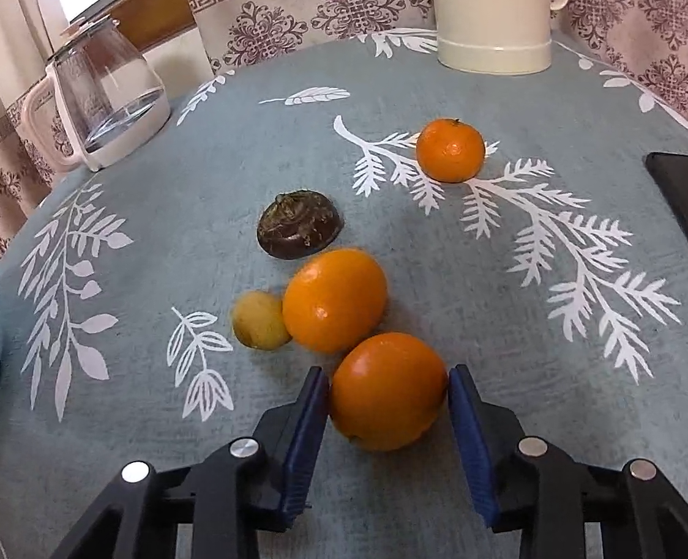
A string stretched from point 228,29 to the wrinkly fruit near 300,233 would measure 19.1 inches.
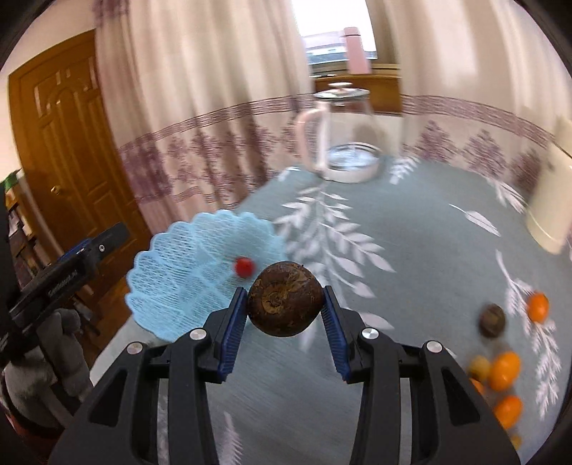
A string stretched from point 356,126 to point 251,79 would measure 14.3 inches.
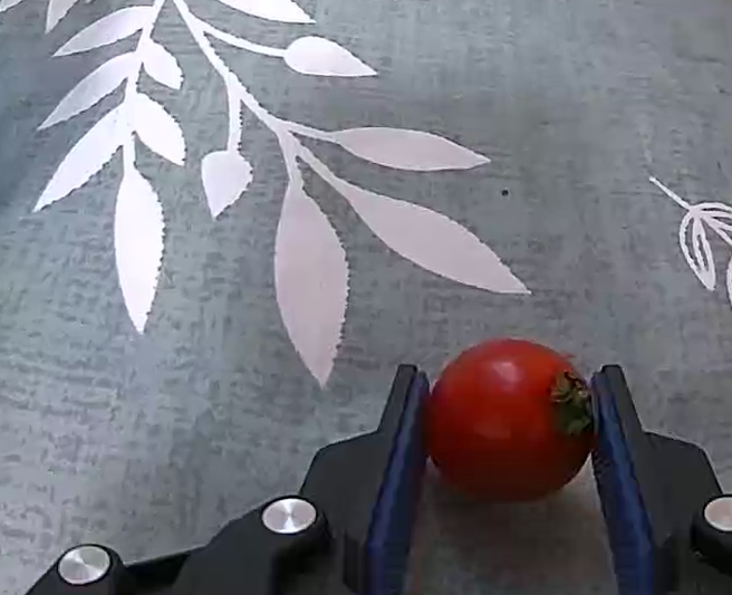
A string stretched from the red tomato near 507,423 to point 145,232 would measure 4.0 inches.
